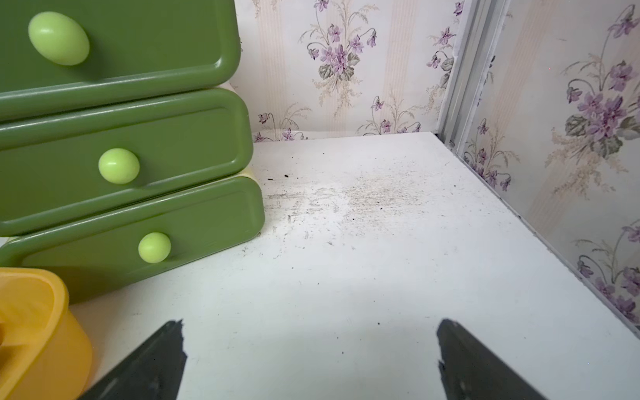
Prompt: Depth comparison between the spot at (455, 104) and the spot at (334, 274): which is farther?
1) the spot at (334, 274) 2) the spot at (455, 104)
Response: 2)

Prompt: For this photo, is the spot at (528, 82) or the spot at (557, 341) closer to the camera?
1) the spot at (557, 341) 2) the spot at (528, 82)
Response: 1)

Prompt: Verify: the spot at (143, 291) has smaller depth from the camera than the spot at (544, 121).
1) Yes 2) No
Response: 1)

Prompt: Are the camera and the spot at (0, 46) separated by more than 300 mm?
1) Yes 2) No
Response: 2)

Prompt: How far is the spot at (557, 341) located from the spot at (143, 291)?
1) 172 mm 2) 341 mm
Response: 2)

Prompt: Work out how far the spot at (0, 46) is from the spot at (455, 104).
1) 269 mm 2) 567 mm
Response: 2)

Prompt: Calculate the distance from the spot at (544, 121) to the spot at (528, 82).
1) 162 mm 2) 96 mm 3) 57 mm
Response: 3)

